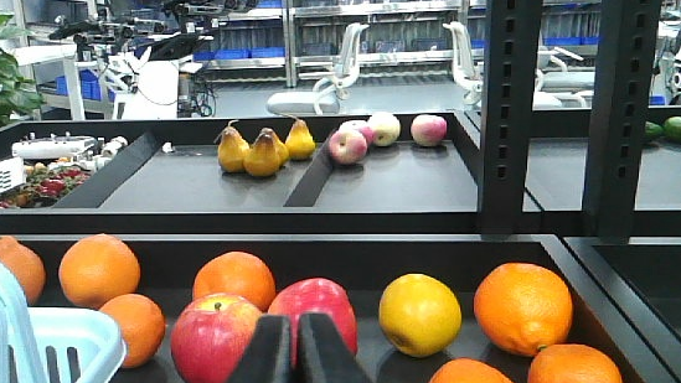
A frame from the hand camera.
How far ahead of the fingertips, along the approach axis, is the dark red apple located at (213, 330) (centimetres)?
37.7 centimetres

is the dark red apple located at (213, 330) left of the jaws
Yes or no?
Yes

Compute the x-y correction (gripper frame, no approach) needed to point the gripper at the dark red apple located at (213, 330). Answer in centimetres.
6.6 centimetres to the left; 23.2 centimetres down

